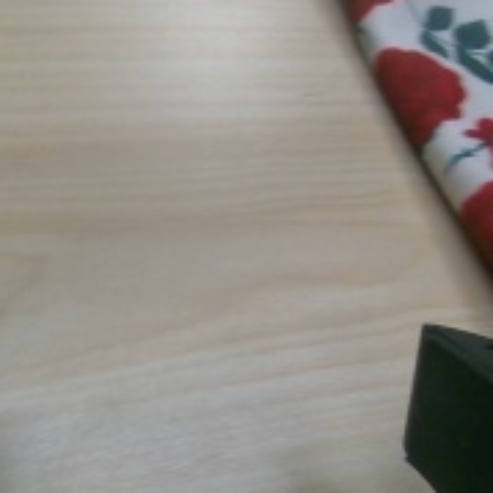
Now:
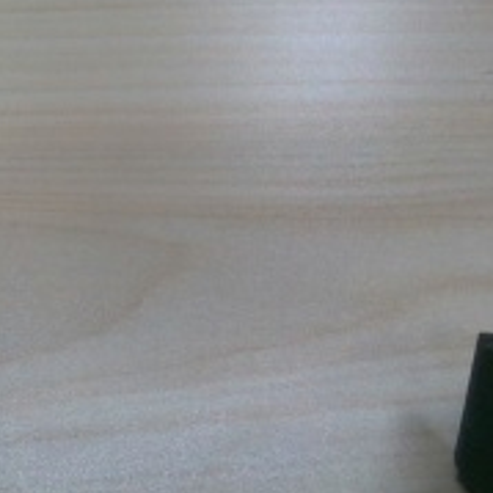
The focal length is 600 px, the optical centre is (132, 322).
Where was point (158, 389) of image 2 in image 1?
[23, 388]
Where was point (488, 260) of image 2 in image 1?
[303, 258]
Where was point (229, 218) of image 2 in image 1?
[85, 232]
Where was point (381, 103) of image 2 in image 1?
[217, 123]
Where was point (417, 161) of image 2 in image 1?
[246, 174]
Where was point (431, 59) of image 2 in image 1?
[259, 83]
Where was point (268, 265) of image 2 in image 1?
[119, 272]
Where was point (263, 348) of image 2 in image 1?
[114, 345]
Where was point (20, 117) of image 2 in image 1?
out of view
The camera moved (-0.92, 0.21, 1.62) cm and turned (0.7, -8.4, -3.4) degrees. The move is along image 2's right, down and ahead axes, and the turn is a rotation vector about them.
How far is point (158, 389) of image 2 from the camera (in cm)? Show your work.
Match in image 1: (23, 388)
Lens distortion: small
Without the rotation = (23, 388) rotated by (-0.7, 8.4, 3.4) degrees = (108, 390)
Parallax in x = 108 - 158 = -50 px
Pixels from centre = 108 - 132 = -24 px
Depth = (focal length * move right - pixels from centre * move ahead) / parallax = (600 * (-0.92) - (-24) * 1.62) / (-50) = (-552 - (-38.88)) / (-50) = -513.12 / (-50) = 10.3 cm
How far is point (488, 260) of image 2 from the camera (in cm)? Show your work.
Match in image 1: (303, 258)
Lens distortion: small
Without the rotation = (303, 258) rotated by (-0.7, 8.4, 3.4) degrees = (406, 276)
Parallax in x = 406 - 488 = -82 px
Pixels from centre = 406 - 132 = 274 px
Depth = (focal length * move right - pixels from centre * move ahead) / parallax = (600 * (-0.92) - 274 * 1.62) / (-82) = (-552 - 443.88) / (-82) = -995.88 / (-82) = 12.1 cm
